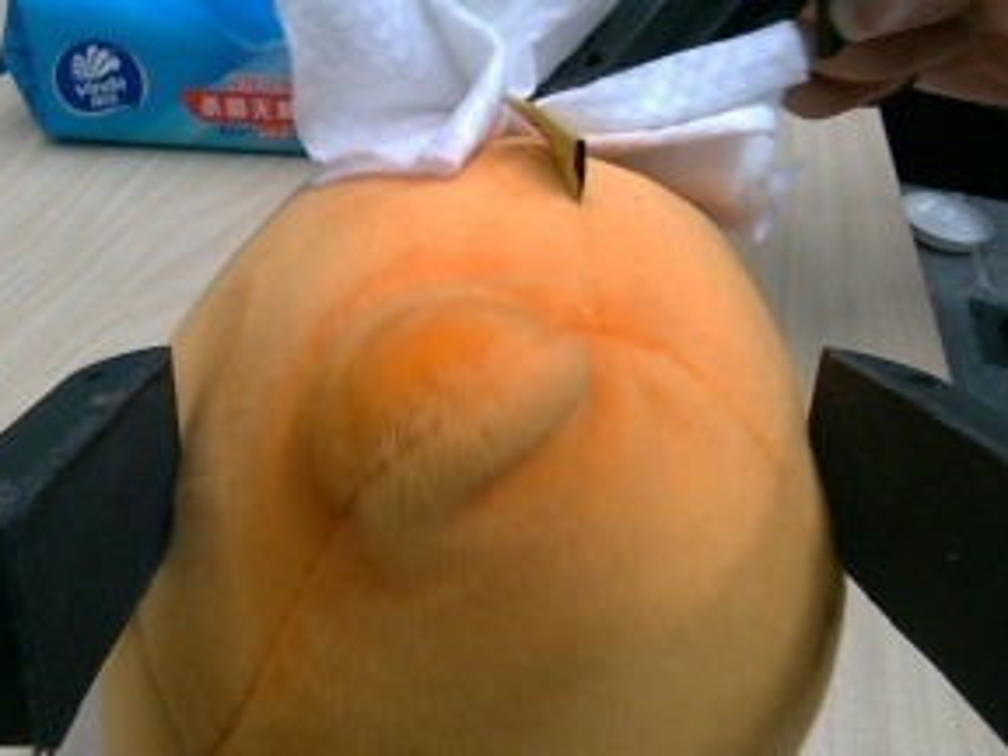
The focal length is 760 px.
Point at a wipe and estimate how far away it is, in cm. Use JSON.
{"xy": [435, 19], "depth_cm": 10.5}
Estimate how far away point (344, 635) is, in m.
0.072
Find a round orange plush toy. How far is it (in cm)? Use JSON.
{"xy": [502, 554], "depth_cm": 6.9}
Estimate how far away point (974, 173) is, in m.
1.291
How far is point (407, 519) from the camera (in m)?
0.069
